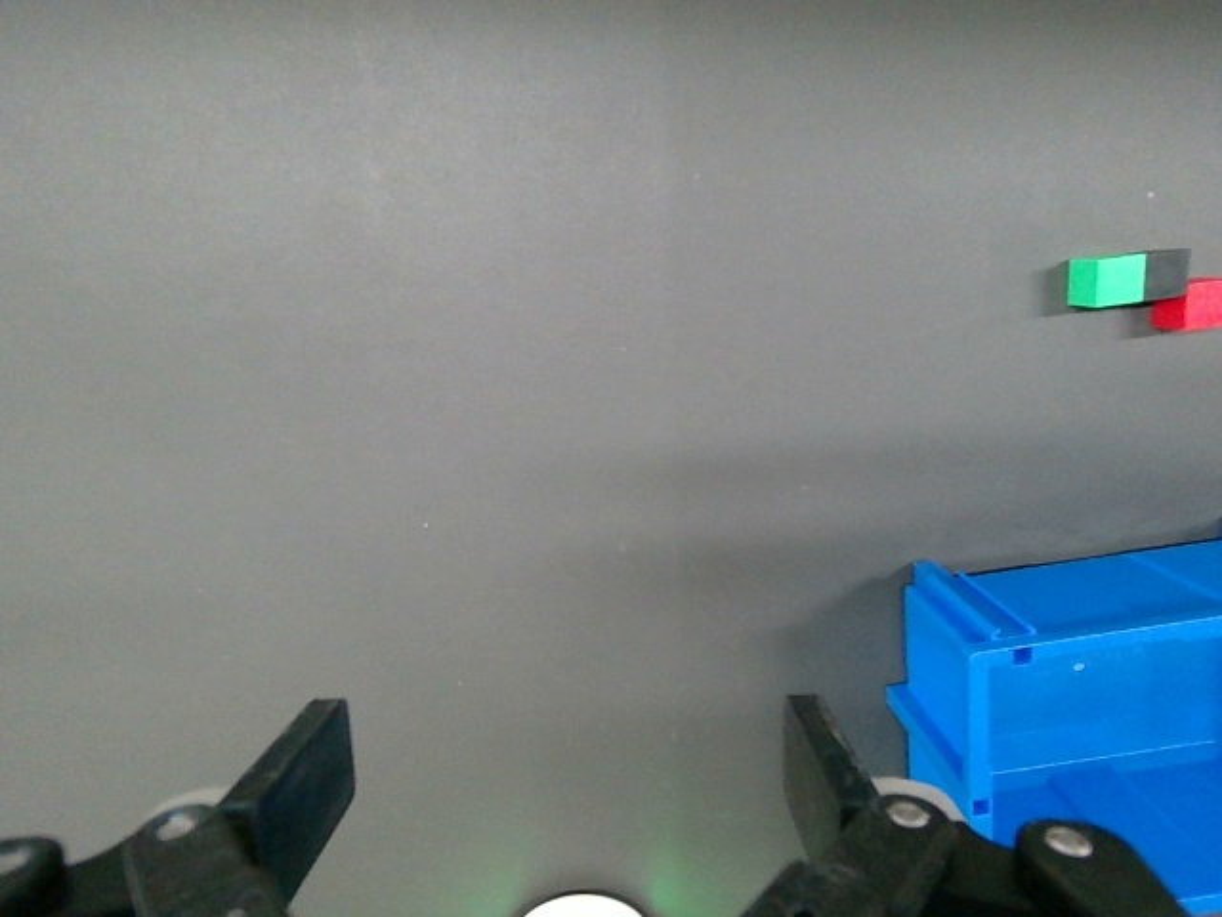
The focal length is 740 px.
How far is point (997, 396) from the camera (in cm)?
59.0
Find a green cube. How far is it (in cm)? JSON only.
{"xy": [1100, 281], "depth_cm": 53.9}
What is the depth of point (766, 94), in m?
0.523
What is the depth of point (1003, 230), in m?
0.556
